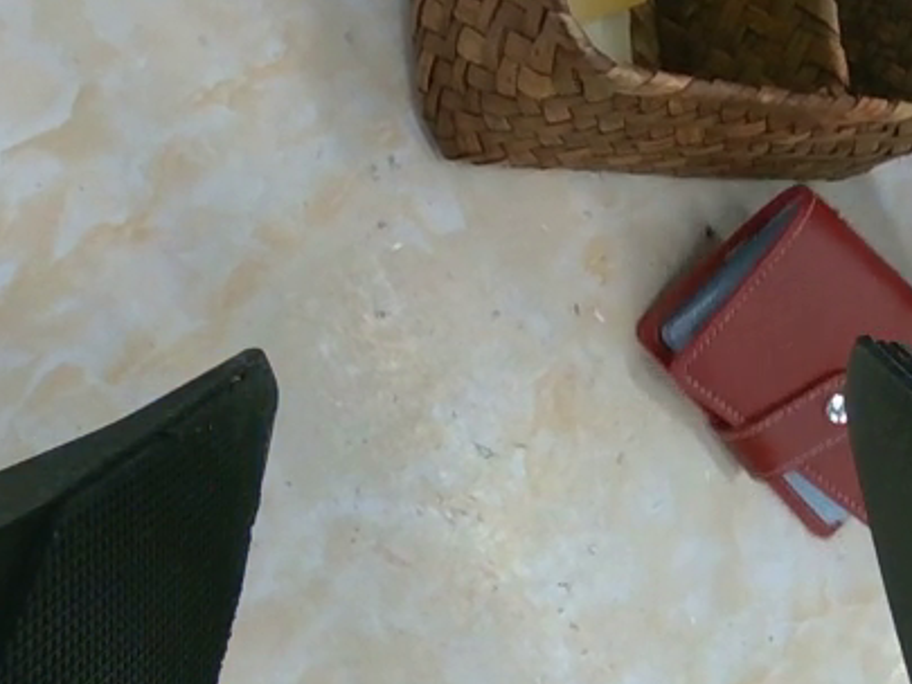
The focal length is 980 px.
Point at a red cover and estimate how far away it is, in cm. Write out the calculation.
Pixel: (820, 295)
Endpoints: (729, 444), (894, 272)
Size in the image = √((894 - 729)² + (444 - 272)²) = 238 px
True size ≈ 7.7 cm
Distance from the camera = focal length × true size / size in the image = 980 × 7.7 / 238 = 31.7 cm
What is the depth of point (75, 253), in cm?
23.6
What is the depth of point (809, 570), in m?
0.335
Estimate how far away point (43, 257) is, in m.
0.233
